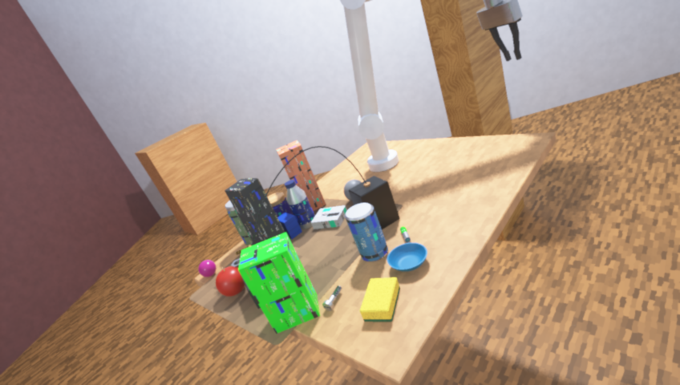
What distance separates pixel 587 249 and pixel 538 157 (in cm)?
107.9

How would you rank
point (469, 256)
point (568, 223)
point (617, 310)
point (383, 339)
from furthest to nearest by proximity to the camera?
1. point (568, 223)
2. point (617, 310)
3. point (469, 256)
4. point (383, 339)

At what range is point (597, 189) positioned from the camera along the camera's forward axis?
82.42 inches

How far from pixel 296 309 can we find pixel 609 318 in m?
1.35

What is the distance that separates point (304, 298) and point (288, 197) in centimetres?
38.9

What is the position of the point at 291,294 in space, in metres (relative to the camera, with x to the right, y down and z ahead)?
(-0.093, 0.196, 0.700)

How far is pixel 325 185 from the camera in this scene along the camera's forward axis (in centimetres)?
130.2

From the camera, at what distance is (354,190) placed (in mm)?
912

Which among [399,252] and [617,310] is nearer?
[399,252]

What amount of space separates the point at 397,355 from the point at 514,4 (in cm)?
95.2

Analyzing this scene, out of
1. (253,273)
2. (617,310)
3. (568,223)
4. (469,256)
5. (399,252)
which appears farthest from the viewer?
(568,223)

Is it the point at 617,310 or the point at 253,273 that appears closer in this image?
the point at 253,273

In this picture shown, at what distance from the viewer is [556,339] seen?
55.66 inches

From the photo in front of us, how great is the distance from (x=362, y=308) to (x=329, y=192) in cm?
61.1

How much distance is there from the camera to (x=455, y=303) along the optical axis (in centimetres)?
66.6

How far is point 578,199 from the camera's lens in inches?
81.85

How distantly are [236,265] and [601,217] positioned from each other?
186.7 cm

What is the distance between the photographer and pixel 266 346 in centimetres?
192.2

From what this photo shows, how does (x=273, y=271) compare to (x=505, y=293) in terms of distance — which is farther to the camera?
(x=505, y=293)

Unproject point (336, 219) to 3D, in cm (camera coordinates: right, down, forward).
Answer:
(-1.0, 7.4, 100.4)

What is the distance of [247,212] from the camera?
949 mm

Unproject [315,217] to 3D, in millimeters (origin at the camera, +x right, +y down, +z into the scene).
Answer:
(-71, 73, 1056)

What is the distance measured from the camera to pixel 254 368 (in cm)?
182.1
